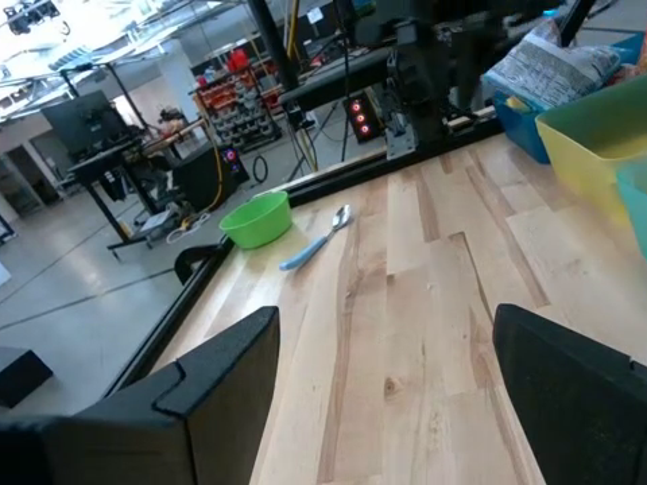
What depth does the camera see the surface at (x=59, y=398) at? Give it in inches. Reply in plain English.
Seen from the camera, the surface at (x=59, y=398) lies at a depth of 100.8 inches.
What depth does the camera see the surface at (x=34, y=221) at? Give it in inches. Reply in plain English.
Seen from the camera, the surface at (x=34, y=221) lies at a depth of 215.8 inches.
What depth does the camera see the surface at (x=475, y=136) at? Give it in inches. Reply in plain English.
Seen from the camera, the surface at (x=475, y=136) lies at a depth of 28.1 inches.
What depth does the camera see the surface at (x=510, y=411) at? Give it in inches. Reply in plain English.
Seen from the camera, the surface at (x=510, y=411) lies at a depth of 10.1 inches.
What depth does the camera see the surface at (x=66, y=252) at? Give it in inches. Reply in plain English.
Seen from the camera, the surface at (x=66, y=252) lies at a depth of 211.4 inches.
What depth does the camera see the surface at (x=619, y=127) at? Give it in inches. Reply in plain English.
Seen from the camera, the surface at (x=619, y=127) lies at a depth of 19.5 inches.
